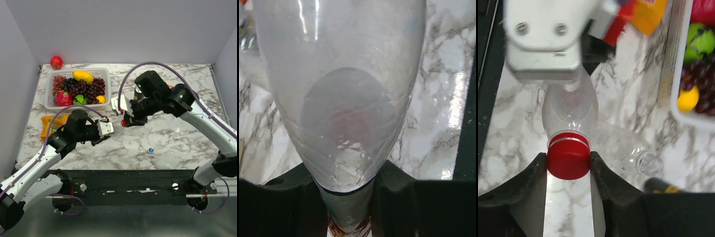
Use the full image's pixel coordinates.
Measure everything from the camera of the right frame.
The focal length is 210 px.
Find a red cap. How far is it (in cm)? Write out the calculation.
Pixel: (568, 158)
Edge pixels: (568, 131), (568, 179)
Size in pixels = 179 − 131 = 48 px
Actual size ≈ 3.4 cm
Distance = focal length × actual size / size in pixels = 210 × 3.4 / 48 = 14.9 cm
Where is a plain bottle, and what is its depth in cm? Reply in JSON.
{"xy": [647, 162], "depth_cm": 26.4}
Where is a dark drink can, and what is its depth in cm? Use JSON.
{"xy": [662, 185], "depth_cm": 45.3}
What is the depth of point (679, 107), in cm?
42.8
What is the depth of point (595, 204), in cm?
11.1
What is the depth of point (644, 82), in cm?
46.9
